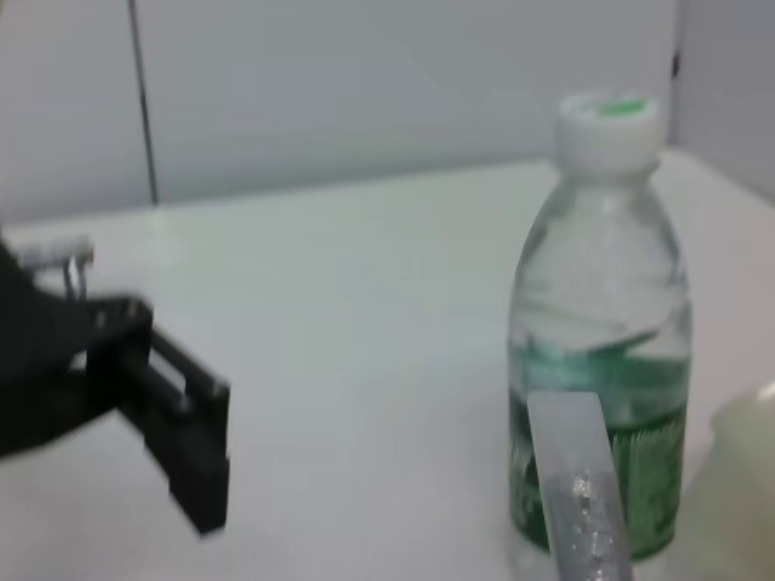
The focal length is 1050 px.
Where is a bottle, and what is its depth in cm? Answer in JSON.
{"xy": [597, 335], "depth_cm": 32.8}
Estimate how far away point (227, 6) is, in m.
0.733
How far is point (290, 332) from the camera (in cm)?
57.4
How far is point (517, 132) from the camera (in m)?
0.803
